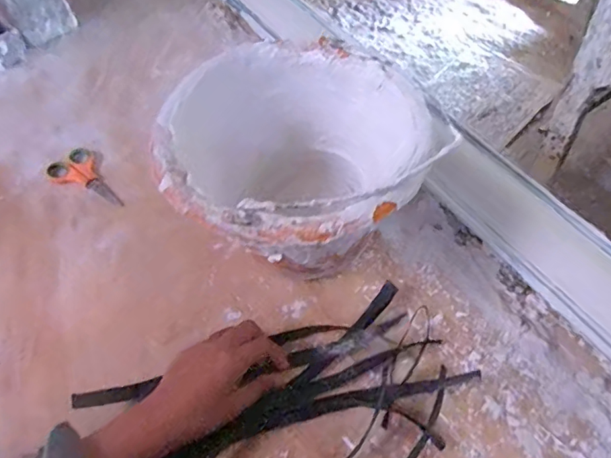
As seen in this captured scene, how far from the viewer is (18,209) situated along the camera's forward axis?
0.607 meters

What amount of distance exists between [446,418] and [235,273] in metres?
0.254

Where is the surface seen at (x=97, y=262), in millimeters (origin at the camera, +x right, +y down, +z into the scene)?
(-226, 34, 557)

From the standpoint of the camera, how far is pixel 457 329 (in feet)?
1.634

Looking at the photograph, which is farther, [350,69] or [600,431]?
[350,69]

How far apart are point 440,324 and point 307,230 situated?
0.207 metres

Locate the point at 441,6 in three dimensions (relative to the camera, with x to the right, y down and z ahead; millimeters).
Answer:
(694, -1141, 2380)

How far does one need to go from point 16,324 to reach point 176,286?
0.514 feet

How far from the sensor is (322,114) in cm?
55.5

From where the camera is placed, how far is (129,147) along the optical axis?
2.173 ft

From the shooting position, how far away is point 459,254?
545 millimetres

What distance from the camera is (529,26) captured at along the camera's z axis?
219.6 centimetres

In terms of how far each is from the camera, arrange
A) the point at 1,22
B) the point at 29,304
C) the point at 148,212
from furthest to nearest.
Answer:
the point at 1,22 > the point at 148,212 > the point at 29,304

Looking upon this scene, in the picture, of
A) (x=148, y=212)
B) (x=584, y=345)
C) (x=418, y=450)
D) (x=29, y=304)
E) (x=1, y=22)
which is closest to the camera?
(x=418, y=450)

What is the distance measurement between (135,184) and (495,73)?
1.815 m

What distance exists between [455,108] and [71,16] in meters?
1.796

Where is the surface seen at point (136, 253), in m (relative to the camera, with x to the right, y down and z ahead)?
(-0.185, 0.024, 0.559)

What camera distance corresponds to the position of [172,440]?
16.48 inches

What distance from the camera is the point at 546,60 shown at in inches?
80.43

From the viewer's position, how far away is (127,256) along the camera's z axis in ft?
1.827

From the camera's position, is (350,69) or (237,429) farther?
(350,69)

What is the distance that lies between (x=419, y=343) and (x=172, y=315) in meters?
0.251

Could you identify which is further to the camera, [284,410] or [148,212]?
[148,212]
